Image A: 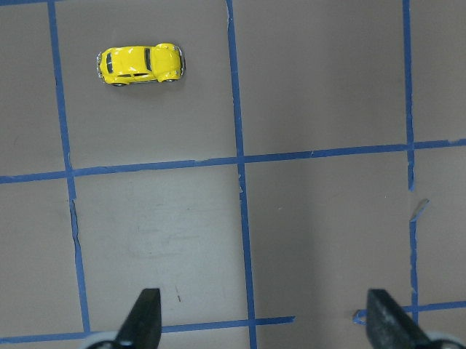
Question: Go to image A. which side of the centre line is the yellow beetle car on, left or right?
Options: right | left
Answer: left

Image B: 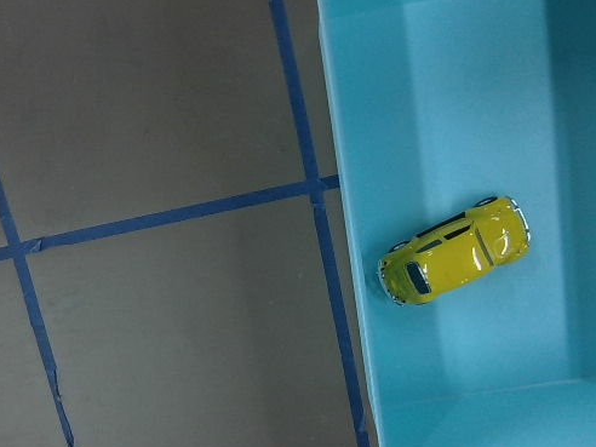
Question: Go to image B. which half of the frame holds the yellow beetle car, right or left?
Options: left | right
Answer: right

